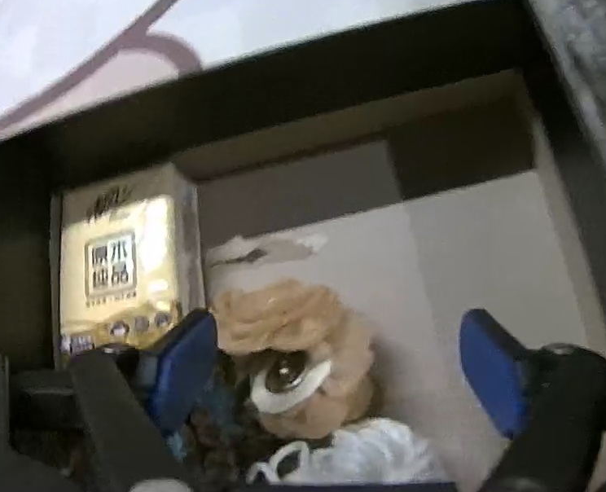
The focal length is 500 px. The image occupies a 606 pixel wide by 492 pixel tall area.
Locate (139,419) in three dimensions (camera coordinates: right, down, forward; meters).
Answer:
(-0.027, 0.029, 0.077)

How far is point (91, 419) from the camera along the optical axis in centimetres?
7.6

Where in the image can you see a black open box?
[6, 226]

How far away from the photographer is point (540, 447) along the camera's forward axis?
2.58 inches

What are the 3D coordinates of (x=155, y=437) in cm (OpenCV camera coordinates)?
(-2.3, 3.0, 7.2)

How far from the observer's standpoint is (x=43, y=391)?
85mm

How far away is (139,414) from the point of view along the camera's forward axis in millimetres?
79

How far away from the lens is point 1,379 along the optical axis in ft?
0.271

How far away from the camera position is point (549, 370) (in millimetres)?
90

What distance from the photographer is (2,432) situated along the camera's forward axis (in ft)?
0.222

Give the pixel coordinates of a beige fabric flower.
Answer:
(299, 340)

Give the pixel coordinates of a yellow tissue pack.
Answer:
[124,267]

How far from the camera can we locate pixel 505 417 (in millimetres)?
95
